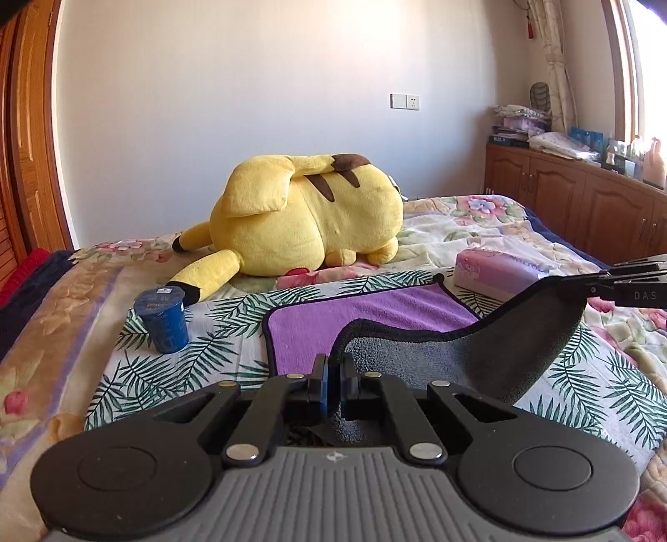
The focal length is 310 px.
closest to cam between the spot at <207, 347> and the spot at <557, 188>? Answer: spot at <207, 347>
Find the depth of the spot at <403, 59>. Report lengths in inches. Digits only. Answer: 50.4
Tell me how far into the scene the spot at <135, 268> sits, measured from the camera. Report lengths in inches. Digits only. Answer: 22.4
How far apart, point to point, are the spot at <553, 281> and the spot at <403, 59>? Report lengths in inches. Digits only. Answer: 63.6
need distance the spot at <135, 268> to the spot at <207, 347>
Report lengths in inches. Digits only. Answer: 14.5
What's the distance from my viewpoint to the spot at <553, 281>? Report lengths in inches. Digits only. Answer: 8.3
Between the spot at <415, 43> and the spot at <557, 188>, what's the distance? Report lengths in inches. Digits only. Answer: 41.4
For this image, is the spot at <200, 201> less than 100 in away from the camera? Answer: yes
